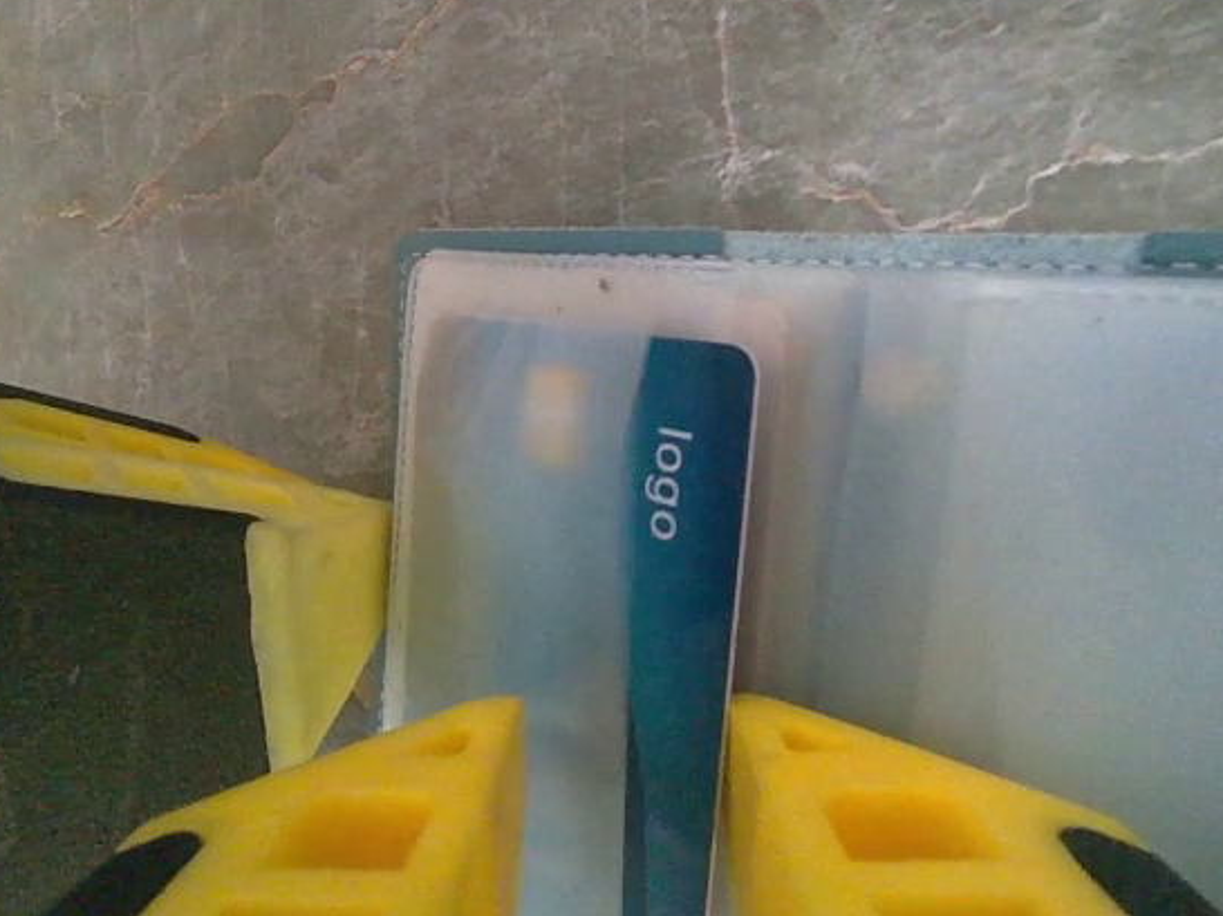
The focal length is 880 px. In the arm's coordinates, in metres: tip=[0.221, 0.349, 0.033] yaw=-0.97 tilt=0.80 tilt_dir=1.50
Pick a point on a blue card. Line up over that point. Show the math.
Blue card: at (686, 552)
Where the gripper would land: (663, 719)
Offset right in the image ~ 0.003 m
Offset up in the image ~ 0.019 m
Image right, in the arm's axes = (cos(yaw), sin(yaw)) = (cos(-0.97), sin(-0.97)) = (0.565, -0.825)
Image up, in the arm's axes = (-sin(yaw), cos(yaw)) = (0.825, 0.565)
Move = offset right * image right + offset up * image up = 0.003 * (0.565, -0.825) + 0.019 * (0.825, 0.565) = (0.017, 0.008) m
Target = tip + move = (0.221, 0.349) + (0.017, 0.008) = (0.238, 0.357) m
Length of the move = sqrt(0.017**2 + 0.008**2) = 0.019 m
Lined up before moving (within 0.02 m)? 0.019 < 0.02, so yes
